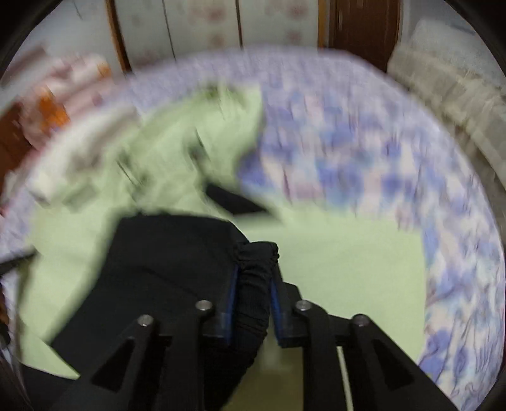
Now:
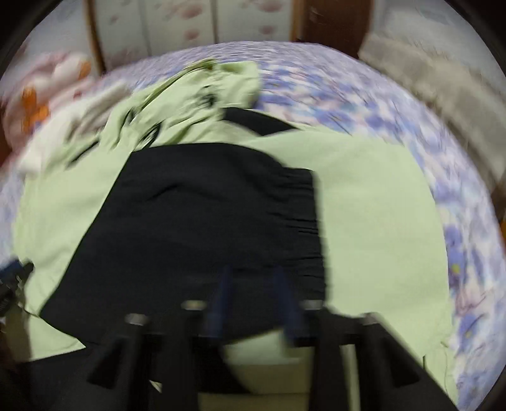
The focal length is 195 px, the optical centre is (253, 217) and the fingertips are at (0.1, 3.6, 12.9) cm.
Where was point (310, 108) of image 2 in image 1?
[315, 164]
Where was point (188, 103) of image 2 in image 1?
[177, 160]
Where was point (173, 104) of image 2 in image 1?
[163, 155]
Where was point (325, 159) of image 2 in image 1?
[312, 259]
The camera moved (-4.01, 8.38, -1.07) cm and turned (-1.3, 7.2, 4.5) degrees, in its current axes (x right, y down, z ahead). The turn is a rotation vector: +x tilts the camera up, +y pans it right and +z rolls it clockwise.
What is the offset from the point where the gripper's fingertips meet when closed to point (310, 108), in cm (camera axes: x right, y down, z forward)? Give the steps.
Match in image 1: (315, 164)
Lens distortion: too large to triangulate
Estimated depth ~ 24.3 cm
Right of the camera ~ 8.2 cm
Down from the camera ~ -16.0 cm
Offset = (right, down, depth) - fingertips = (8.2, -16.0, 24.3) - (0.1, 3.6, 12.9) = (8.1, -19.6, 11.4) cm
Would the fingertips close on that exact spot? no
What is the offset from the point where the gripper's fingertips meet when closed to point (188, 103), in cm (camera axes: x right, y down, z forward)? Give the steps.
Match in image 1: (177, 160)
Lens distortion: too large to triangulate
Estimated depth ~ 22.4 cm
Right of the camera ~ -9.0 cm
Down from the camera ~ -15.8 cm
Offset = (right, down, depth) - fingertips = (-9.0, -15.8, 22.4) - (0.1, 3.6, 12.9) = (-9.1, -19.4, 9.5) cm
Would the fingertips close on that exact spot? no
